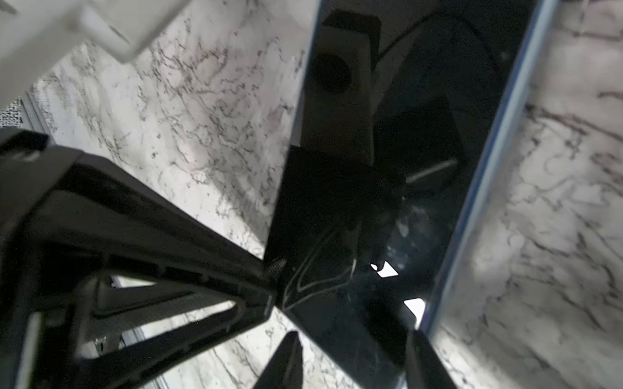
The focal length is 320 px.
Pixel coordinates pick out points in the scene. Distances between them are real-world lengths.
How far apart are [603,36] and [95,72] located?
0.363 metres

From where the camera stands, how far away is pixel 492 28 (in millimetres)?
77

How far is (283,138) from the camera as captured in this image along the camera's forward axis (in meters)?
0.150

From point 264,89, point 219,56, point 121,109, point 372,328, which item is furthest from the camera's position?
point 121,109

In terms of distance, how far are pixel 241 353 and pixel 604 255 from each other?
0.179 meters

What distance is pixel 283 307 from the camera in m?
0.142

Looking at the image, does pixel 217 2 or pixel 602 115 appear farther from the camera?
pixel 217 2

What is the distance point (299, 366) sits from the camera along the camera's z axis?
95 millimetres

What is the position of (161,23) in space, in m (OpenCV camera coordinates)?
(-0.039, -0.043, 0.089)

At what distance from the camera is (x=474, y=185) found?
0.087m

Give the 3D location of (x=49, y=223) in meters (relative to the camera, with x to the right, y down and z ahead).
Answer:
(-0.063, 0.006, 0.089)

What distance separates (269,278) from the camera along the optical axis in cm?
13.9

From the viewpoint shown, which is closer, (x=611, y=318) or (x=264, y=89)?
(x=611, y=318)

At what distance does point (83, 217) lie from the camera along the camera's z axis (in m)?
0.098

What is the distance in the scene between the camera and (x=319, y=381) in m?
0.153

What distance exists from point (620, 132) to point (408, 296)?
0.073 m

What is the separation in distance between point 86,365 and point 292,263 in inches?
2.72

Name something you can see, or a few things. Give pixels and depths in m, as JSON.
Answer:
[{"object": "phone", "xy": [405, 140], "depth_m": 0.098}]
